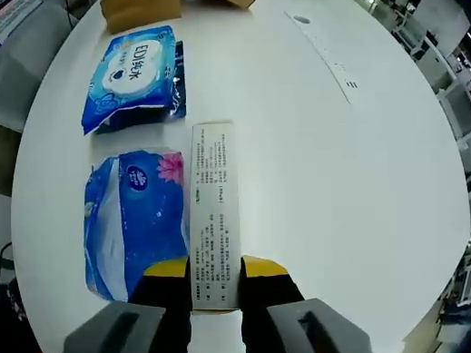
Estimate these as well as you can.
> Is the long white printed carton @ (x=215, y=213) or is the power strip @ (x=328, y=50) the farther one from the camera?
The power strip is further away.
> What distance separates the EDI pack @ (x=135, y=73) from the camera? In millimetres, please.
Close to 186 mm.
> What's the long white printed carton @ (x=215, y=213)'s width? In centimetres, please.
Around 2.7 cm across.
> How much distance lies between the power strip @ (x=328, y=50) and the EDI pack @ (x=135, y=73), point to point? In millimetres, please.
It comes to 343 mm.
